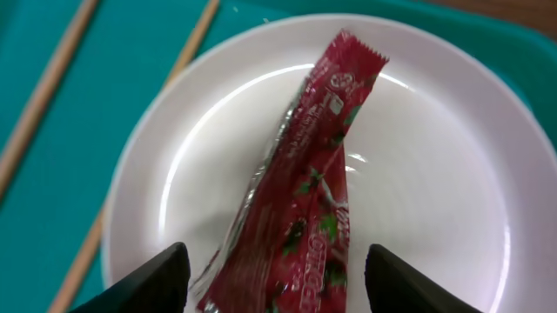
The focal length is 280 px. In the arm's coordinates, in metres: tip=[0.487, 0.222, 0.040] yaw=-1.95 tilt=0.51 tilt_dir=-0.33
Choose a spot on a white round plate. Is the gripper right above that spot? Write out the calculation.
White round plate: pixel (435, 200)
Spot straight below the gripper: (277, 244)
Error right in the image: about 0.068 m
Error up in the image: about 0.018 m
Image right, in the arm's axes = (cos(yaw), sin(yaw)) = (cos(-1.95), sin(-1.95)) = (-0.370, -0.929)
Image up, in the arm's axes = (-sin(yaw), cos(yaw)) = (0.929, -0.370)
Move = error right * image right + error up * image up = 0.068 * (-0.370, -0.929) + 0.018 * (0.929, -0.370) = (-0.008, -0.070) m
Goal = tip + move = (0.487, 0.222) + (-0.008, -0.070) = (0.479, 0.152) m
Distance to move = sqrt((-0.008)^2 + (-0.070)^2) = 0.070 m
Lined up (within 0.02 m)? 0.070 >= 0.02, so no
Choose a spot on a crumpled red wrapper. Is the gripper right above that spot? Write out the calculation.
Crumpled red wrapper: pixel (304, 191)
Spot straight below the gripper: (277, 244)
Error right in the image: about 0.012 m
Error up in the image: about 0.022 m
Image right, in the arm's axes = (cos(yaw), sin(yaw)) = (cos(-1.95), sin(-1.95)) = (-0.370, -0.929)
Image up, in the arm's axes = (-sin(yaw), cos(yaw)) = (0.929, -0.370)
Move = error right * image right + error up * image up = 0.012 * (-0.370, -0.929) + 0.022 * (0.929, -0.370) = (0.016, -0.019) m
Goal = tip + move = (0.487, 0.222) + (0.016, -0.019) = (0.503, 0.203) m
Distance to move = sqrt(0.016^2 + (-0.019)^2) = 0.025 m
Lined up (within 0.02 m)? 0.025 >= 0.02, so no
